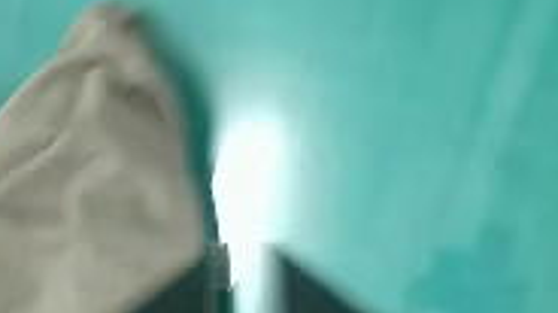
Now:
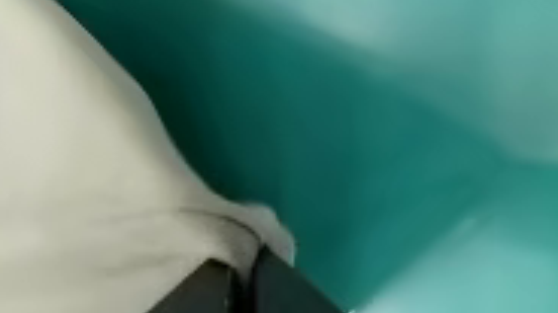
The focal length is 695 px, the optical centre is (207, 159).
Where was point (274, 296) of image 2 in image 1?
on the gripper
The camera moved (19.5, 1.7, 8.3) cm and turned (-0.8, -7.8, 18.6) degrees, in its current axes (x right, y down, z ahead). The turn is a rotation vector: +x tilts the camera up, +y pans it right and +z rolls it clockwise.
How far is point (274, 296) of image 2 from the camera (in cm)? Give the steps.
In image 1: it moves with the camera, so can't triangulate
Estimated depth ~ 13.7 cm
